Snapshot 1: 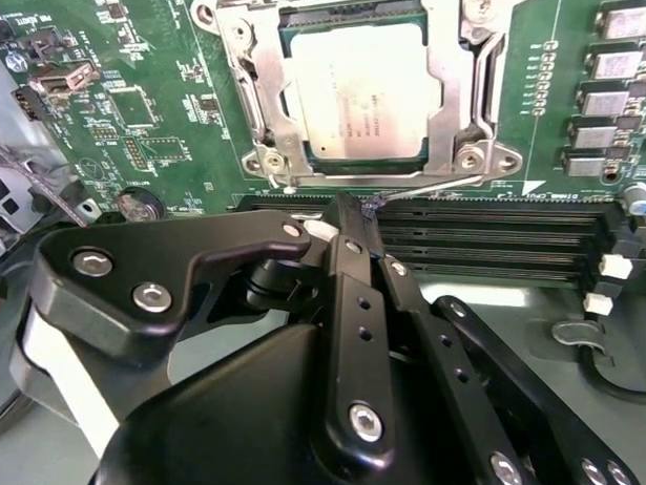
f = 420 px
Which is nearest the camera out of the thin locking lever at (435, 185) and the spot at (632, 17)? spot at (632, 17)
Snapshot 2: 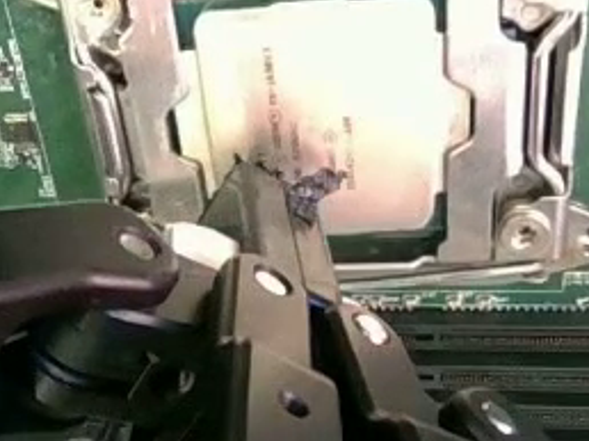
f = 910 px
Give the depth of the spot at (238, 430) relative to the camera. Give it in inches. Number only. 3
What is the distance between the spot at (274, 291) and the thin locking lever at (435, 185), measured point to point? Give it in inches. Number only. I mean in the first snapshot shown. 3
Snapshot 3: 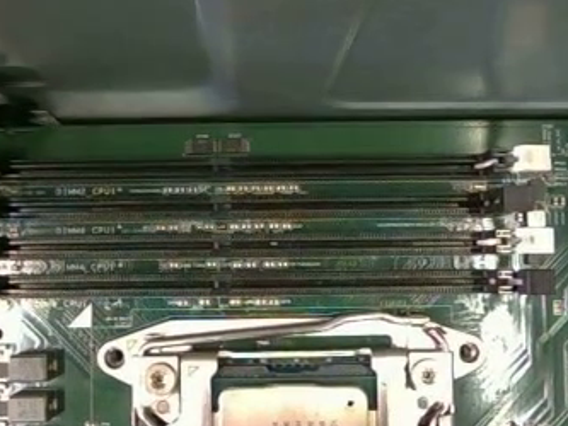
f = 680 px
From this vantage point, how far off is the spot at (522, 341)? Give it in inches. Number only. 7
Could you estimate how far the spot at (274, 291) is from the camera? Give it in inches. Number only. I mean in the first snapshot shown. 4
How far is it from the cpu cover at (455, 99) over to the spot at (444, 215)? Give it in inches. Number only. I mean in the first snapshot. 2
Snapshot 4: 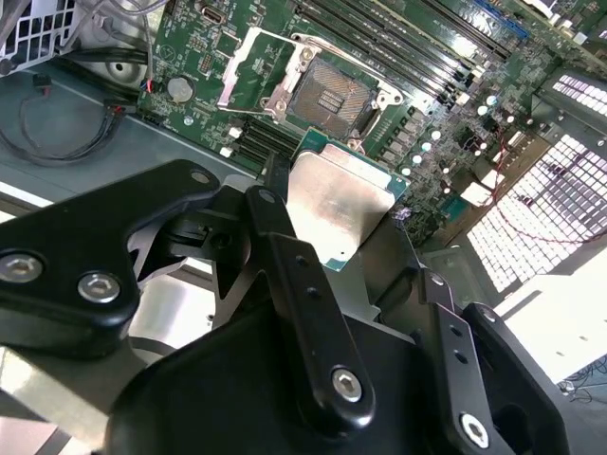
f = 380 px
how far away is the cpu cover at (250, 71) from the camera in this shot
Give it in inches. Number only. 12
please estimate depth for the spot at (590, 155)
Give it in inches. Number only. 10
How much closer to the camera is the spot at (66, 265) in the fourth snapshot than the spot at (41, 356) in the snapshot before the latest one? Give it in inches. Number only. 4
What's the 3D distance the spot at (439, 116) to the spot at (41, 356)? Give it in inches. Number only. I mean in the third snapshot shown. 5
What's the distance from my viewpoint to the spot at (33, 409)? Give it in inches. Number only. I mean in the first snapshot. 7
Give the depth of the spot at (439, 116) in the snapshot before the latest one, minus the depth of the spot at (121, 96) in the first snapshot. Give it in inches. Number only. 1
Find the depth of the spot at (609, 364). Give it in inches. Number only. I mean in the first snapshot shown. 6
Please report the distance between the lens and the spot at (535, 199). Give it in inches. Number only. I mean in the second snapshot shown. 6
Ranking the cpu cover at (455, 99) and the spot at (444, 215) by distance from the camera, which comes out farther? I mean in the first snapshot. spot at (444, 215)
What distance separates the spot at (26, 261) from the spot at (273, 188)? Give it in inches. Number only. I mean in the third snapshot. 3
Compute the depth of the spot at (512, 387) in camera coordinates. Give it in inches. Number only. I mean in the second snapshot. 7
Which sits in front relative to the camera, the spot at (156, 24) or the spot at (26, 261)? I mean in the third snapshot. spot at (156, 24)
